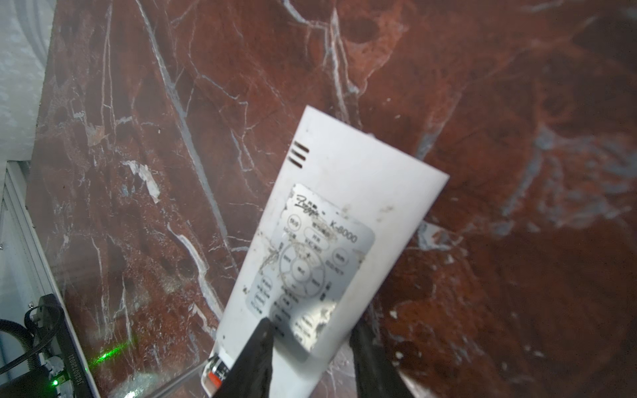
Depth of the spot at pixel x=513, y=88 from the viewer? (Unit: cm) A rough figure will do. approximately 7 cm
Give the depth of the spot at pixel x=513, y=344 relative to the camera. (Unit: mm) approximately 72 mm
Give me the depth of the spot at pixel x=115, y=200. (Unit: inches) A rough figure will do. approximately 8 in
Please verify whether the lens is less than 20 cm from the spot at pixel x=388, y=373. yes
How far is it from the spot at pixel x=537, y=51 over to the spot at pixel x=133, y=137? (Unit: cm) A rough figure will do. approximately 23 cm
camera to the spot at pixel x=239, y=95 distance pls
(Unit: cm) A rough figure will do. approximately 12 cm
